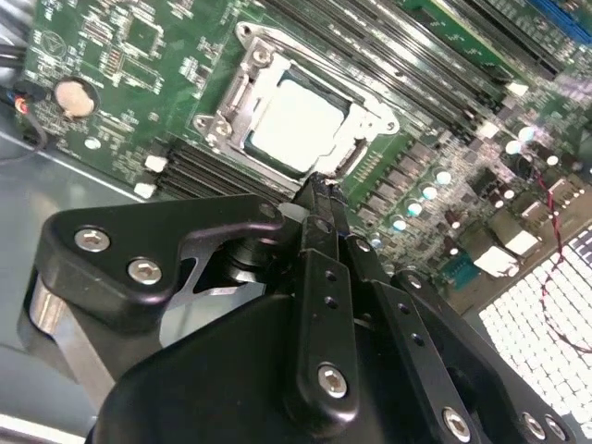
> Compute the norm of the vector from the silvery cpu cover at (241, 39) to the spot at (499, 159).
approx. 16cm
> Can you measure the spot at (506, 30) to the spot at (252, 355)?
approx. 19cm
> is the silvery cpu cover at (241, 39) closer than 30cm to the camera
yes
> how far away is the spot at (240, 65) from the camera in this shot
approx. 19cm
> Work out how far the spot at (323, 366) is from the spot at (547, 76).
approx. 20cm
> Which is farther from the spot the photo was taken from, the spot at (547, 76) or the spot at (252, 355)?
the spot at (547, 76)
